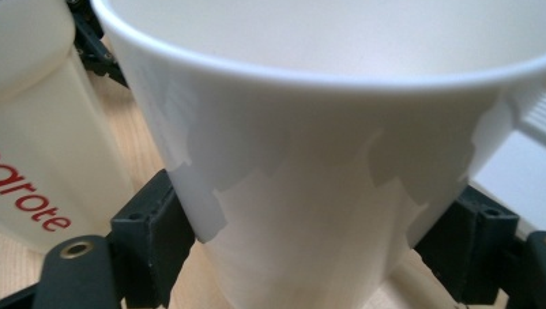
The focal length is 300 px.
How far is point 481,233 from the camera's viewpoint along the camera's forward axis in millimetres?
65

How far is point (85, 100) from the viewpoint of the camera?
13.8 centimetres

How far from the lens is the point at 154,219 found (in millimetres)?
66

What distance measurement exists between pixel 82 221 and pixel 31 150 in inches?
2.08

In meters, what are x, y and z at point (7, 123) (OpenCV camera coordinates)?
(-0.098, -0.012, 0.109)

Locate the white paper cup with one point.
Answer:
(326, 164)

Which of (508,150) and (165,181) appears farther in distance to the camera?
(508,150)

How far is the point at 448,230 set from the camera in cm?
7.3

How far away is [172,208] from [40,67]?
8.6 centimetres

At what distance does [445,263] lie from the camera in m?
0.075

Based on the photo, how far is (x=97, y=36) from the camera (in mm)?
242

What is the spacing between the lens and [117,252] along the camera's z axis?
0.215ft

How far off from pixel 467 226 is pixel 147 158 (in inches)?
8.30

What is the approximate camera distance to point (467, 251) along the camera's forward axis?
0.067 meters

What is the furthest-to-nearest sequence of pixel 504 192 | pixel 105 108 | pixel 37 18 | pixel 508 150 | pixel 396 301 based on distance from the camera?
1. pixel 105 108
2. pixel 508 150
3. pixel 504 192
4. pixel 396 301
5. pixel 37 18

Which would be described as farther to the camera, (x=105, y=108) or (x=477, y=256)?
(x=105, y=108)

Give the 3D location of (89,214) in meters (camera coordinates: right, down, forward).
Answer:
(-0.099, 0.032, 0.158)

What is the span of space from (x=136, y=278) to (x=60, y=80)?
0.324 ft
